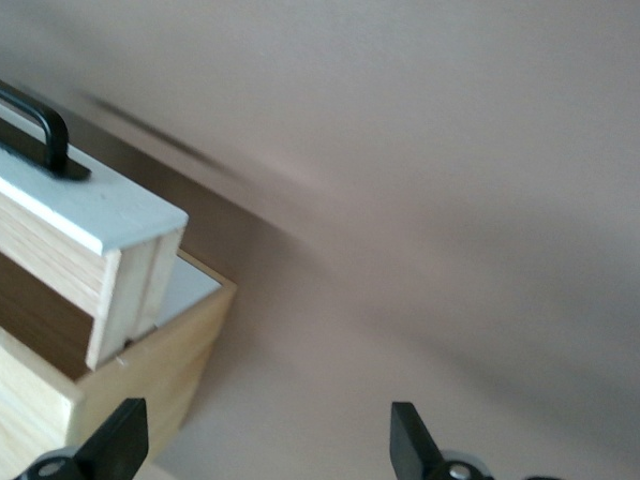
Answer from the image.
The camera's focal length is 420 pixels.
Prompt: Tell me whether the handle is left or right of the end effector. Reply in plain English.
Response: To reach the handle, the hand has to go left.

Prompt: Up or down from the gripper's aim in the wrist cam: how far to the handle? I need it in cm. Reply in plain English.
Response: The up/down move of the end effector in its own frame that lines it up with the handle is 11.1 cm up.

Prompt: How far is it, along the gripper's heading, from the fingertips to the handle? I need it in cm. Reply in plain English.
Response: The forward distance from the fingertips along the approach axis to the handle is 11.4 cm.

